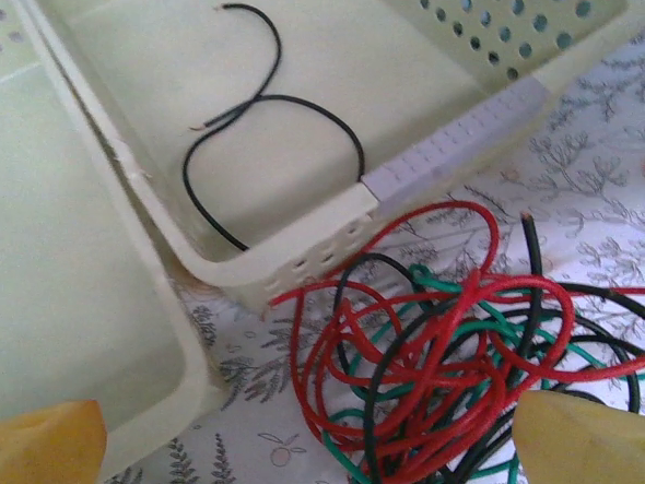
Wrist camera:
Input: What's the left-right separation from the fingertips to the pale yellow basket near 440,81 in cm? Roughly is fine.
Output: 8 centimeters right
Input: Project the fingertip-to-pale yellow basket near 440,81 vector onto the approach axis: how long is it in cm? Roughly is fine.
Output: 21 centimeters
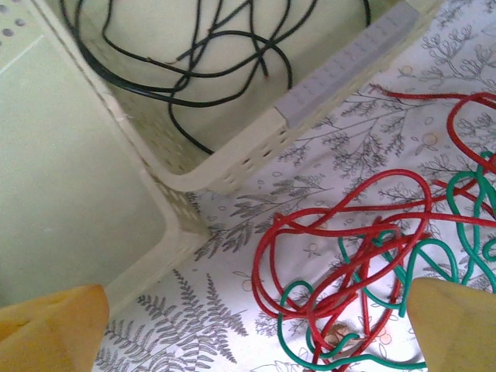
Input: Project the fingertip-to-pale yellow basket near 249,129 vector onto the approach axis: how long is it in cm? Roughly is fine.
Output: 7 centimeters
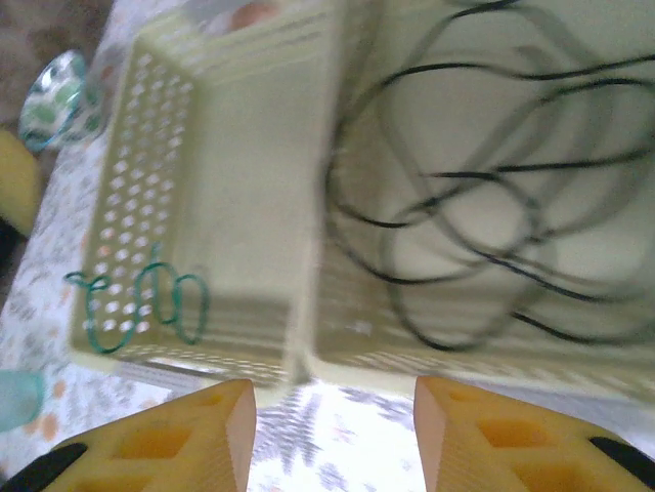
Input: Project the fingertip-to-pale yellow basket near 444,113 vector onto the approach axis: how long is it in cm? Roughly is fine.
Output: 23 centimeters
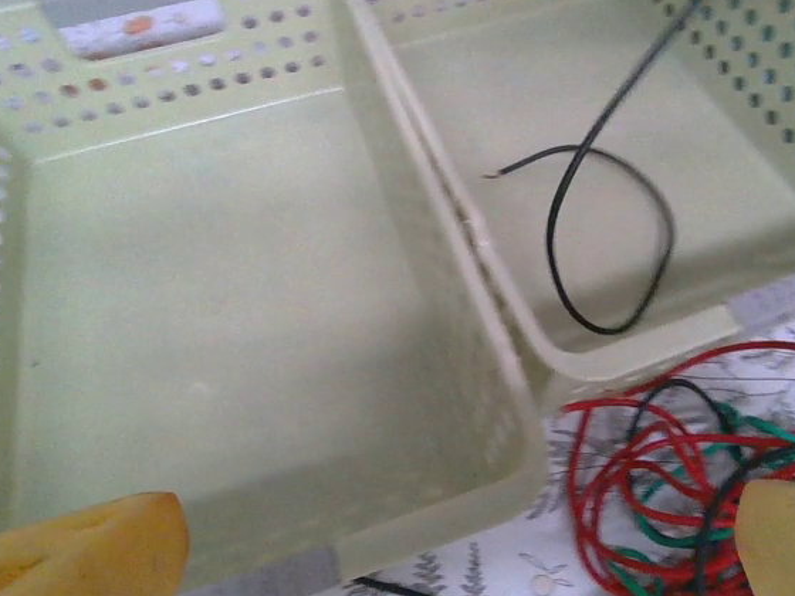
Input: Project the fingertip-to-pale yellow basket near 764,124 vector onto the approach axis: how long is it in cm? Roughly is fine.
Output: 25 centimeters
